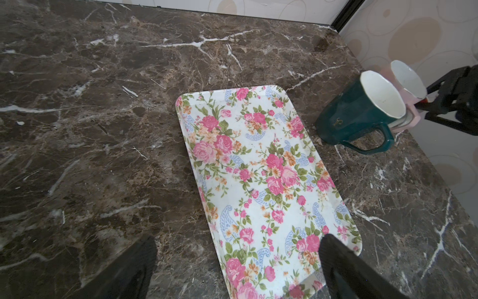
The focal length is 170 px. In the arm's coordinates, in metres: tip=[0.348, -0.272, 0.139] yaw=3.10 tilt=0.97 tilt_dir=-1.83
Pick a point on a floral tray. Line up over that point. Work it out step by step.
Floral tray: pixel (272, 203)
Going straight down, the gripper lands at: (203, 244)
Error right in the picture ≈ 0.097 m
Error up in the picture ≈ 0.048 m
Picture right, in the arm's axes = (cos(yaw), sin(yaw)) = (cos(3.10), sin(3.10)) = (-0.999, 0.042)
Picture up, in the arm's axes = (-sin(yaw), cos(yaw)) = (-0.042, -0.999)
Move = error right * picture right + error up * picture up = 0.097 * (-0.999, 0.042) + 0.048 * (-0.042, -0.999) = (-0.099, -0.044) m
Target = tip + move = (0.348, -0.272) + (-0.099, -0.044) = (0.249, -0.316) m
Length of the move = sqrt((-0.099)^2 + (-0.044)^2) = 0.108 m
Lined up to begin with (within 0.02 m)? 0.108 >= 0.02, so no
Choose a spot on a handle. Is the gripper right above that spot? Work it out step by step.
Handle: pixel (382, 127)
Going straight down, the gripper lands at: (203, 244)
Error right in the picture ≈ 0.234 m
Error up in the picture ≈ 0.139 m
Picture right, in the arm's axes = (cos(yaw), sin(yaw)) = (cos(3.10), sin(3.10)) = (-0.999, 0.042)
Picture up, in the arm's axes = (-sin(yaw), cos(yaw)) = (-0.042, -0.999)
Move = error right * picture right + error up * picture up = 0.234 * (-0.999, 0.042) + 0.139 * (-0.042, -0.999) = (-0.240, -0.129) m
Target = tip + move = (0.348, -0.272) + (-0.240, -0.129) = (0.108, -0.401) m
Length of the move = sqrt((-0.240)^2 + (-0.129)^2) = 0.272 m
Lined up (within 0.02 m)? 0.272 >= 0.02, so no
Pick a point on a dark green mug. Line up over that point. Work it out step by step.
Dark green mug: pixel (369, 105)
Going straight down, the gripper lands at: (203, 244)
Error right in the picture ≈ 0.204 m
Error up in the picture ≈ 0.161 m
Picture right, in the arm's axes = (cos(yaw), sin(yaw)) = (cos(3.10), sin(3.10)) = (-0.999, 0.042)
Picture up, in the arm's axes = (-sin(yaw), cos(yaw)) = (-0.042, -0.999)
Move = error right * picture right + error up * picture up = 0.204 * (-0.999, 0.042) + 0.161 * (-0.042, -0.999) = (-0.211, -0.152) m
Target = tip + move = (0.348, -0.272) + (-0.211, -0.152) = (0.137, -0.424) m
Length of the move = sqrt((-0.211)^2 + (-0.152)^2) = 0.260 m
Lined up to begin with (within 0.02 m)? 0.260 >= 0.02, so no
